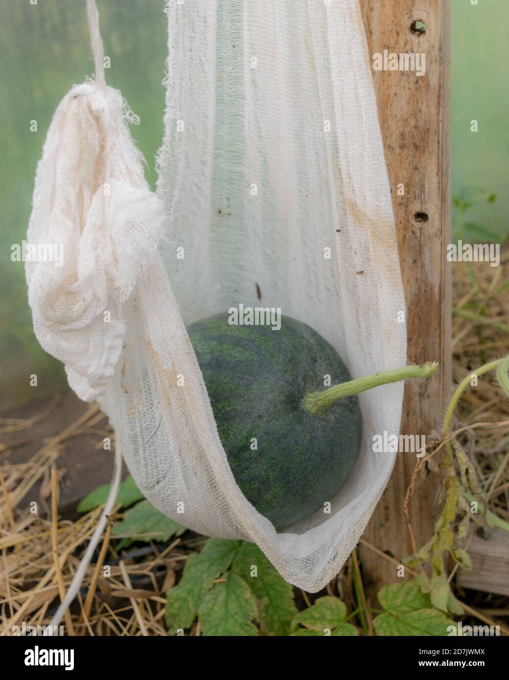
I'm trying to tell which is farther from the camera, the watermelon stem or the white string @ (90, 545).
[A] the white string [B] the watermelon stem
-> [A] the white string
I'm trying to tell which is farther from the camera, the green leaf @ (266, 589) or the spot at pixel (364, 104).
[A] the spot at pixel (364, 104) [B] the green leaf @ (266, 589)
-> [B] the green leaf @ (266, 589)
Camera distance of the watermelon?
[A] 775 millimetres [B] 418 millimetres
-> [A] 775 millimetres
How far away does the spot at pixel (242, 130) sit from the point where this was shot?
[A] 1464 millimetres [B] 837 millimetres [C] 479 millimetres
-> [B] 837 millimetres
